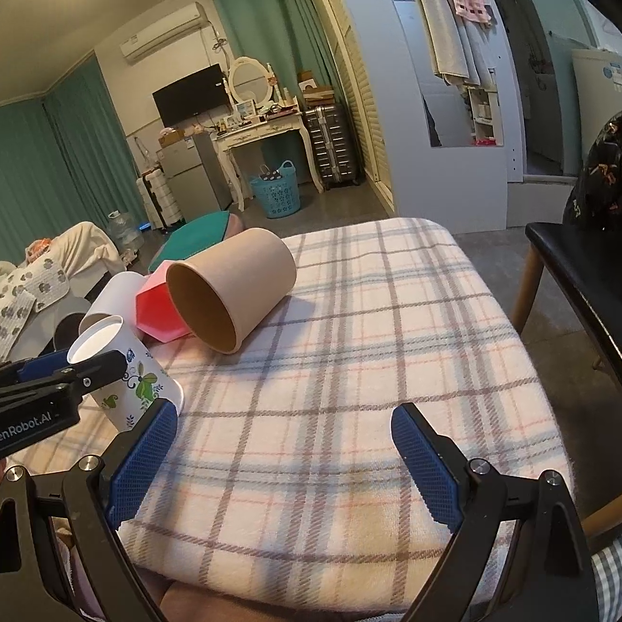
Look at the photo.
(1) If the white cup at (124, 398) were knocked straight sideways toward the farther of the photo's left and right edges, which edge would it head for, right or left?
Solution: Right.
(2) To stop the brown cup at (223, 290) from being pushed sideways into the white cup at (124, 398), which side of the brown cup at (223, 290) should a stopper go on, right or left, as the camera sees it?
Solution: Left.
